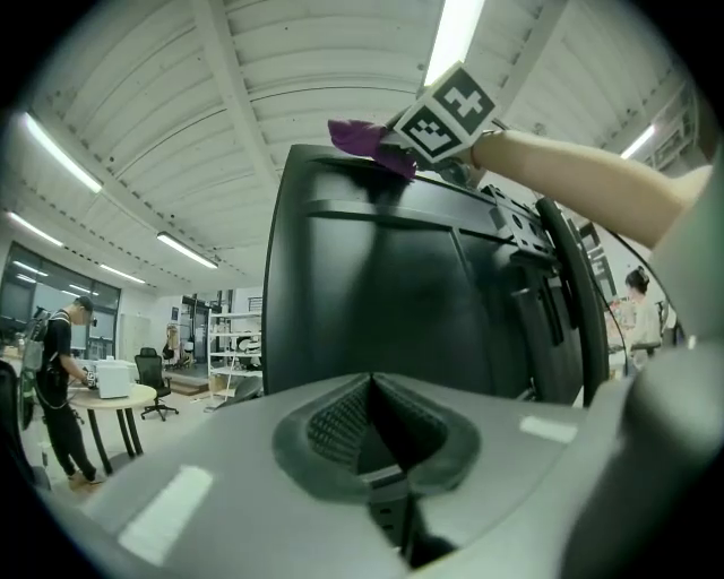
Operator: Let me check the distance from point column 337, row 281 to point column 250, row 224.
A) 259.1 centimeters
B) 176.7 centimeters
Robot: A) 259.1 centimeters
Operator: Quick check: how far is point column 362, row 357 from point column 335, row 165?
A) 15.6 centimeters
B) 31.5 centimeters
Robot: B) 31.5 centimeters
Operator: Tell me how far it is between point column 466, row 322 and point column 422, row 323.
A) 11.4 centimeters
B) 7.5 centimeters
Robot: B) 7.5 centimeters
